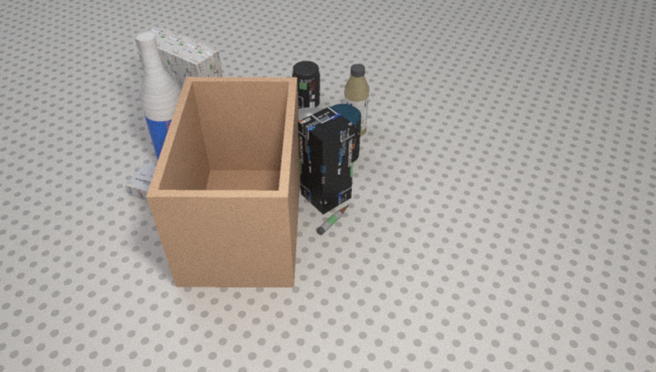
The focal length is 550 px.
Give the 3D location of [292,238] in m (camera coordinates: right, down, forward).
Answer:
(-0.057, 0.085, 0.892)

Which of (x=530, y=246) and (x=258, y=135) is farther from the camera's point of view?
(x=258, y=135)

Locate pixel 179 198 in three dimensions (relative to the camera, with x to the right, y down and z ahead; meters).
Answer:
(-0.210, 0.017, 0.777)

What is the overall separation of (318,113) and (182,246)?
0.328 m

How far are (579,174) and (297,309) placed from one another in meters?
0.653

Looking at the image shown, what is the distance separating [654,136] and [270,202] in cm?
92.6

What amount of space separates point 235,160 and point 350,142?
0.883 ft

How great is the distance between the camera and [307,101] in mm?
1259

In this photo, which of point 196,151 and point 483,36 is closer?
point 196,151

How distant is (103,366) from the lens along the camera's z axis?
82.9cm

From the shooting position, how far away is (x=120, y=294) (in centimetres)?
92.1

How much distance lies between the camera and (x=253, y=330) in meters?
0.873

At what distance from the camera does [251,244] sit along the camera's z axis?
2.789 ft

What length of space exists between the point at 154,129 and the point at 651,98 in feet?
3.763

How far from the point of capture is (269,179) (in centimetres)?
111.3

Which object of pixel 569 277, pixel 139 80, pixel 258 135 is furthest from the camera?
pixel 139 80

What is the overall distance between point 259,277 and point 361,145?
415mm

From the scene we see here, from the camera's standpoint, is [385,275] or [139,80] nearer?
[385,275]

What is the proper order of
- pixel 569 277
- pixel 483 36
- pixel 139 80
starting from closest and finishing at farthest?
1. pixel 569 277
2. pixel 139 80
3. pixel 483 36

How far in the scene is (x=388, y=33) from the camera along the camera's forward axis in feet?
5.027

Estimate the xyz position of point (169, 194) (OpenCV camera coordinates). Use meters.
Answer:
(-0.225, 0.012, 0.780)

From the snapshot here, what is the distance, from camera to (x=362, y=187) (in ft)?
3.611

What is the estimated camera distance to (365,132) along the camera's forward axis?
4.010 ft
